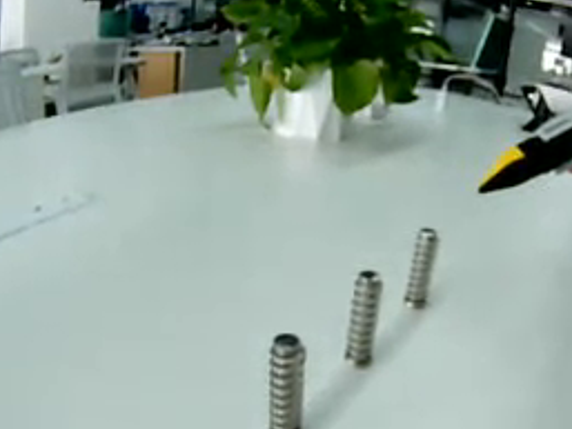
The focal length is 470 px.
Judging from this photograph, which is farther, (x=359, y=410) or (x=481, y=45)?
(x=481, y=45)

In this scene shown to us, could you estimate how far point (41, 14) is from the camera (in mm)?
4671

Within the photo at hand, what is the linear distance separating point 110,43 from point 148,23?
3351 millimetres

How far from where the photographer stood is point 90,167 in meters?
0.629

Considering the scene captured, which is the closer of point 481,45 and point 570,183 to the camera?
point 570,183

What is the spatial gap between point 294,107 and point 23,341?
1.938 ft

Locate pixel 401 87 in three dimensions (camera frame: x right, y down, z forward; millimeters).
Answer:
(188, -220, 765)

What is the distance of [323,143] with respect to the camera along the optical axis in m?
0.778

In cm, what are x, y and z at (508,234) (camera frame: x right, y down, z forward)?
(23.8, 1.7, 46.7)

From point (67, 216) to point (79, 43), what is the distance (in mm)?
2832

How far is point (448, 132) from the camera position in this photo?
98.9 centimetres

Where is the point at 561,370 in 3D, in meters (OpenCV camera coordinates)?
(0.179, 0.099, 0.257)

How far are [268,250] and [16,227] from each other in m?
0.274

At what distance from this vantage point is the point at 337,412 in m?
0.231

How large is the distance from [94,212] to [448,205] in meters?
0.401

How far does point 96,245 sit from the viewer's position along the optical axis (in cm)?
40.4

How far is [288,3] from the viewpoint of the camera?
0.722 meters

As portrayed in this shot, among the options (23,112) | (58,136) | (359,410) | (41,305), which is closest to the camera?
(359,410)

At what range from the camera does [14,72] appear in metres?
0.975

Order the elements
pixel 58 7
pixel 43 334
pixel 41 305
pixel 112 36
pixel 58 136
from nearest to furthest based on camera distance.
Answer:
pixel 43 334, pixel 41 305, pixel 58 136, pixel 112 36, pixel 58 7

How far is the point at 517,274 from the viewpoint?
1.248 ft

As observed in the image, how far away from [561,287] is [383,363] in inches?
8.20

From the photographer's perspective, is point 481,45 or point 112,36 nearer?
point 481,45
